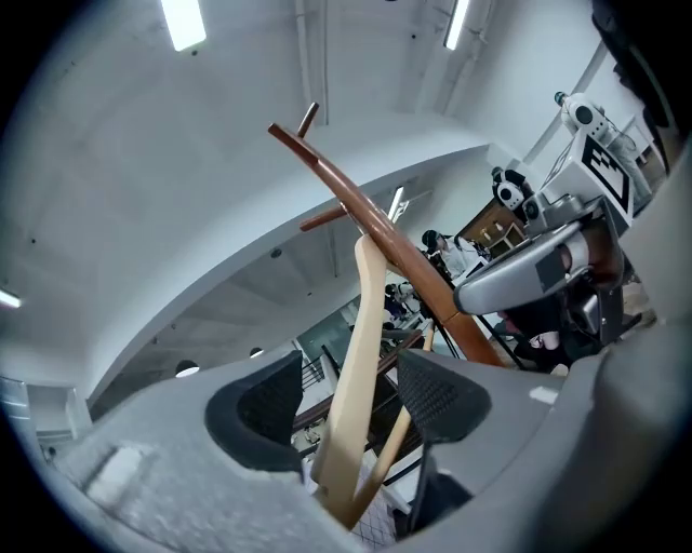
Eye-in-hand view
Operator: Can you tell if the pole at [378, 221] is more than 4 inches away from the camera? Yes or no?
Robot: Yes
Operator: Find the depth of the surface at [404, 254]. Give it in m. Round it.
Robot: Depth: 0.18 meters.
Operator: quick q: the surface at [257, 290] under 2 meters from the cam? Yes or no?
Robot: No
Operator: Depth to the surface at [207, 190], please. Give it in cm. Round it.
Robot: 125 centimeters.
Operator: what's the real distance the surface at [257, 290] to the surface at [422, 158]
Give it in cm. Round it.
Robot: Around 405 centimeters, point to point.
